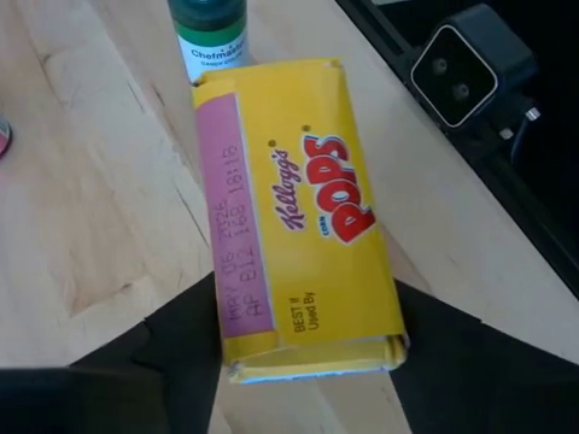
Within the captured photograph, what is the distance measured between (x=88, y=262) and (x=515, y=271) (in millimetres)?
231

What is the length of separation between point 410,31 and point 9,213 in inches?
10.64

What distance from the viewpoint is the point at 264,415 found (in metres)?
0.187

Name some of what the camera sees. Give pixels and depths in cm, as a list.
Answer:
- green-capped bottle (210, 29): 17.2 cm

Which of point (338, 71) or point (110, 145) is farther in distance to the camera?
point (110, 145)

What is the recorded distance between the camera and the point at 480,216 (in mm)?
228

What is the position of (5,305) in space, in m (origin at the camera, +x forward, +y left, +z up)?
(0.192, 0.148, -0.046)

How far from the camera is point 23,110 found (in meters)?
0.226

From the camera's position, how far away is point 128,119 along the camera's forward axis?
9.03 inches

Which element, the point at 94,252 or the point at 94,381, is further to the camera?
the point at 94,252

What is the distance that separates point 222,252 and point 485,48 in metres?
0.175

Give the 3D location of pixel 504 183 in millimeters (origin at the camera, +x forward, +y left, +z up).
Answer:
(233, -124, 19)

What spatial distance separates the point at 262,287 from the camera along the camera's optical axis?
3.25 inches

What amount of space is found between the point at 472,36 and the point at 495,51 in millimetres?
13

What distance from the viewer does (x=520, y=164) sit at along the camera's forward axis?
0.775ft

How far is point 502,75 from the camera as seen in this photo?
18.9 cm

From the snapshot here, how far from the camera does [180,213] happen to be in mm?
214
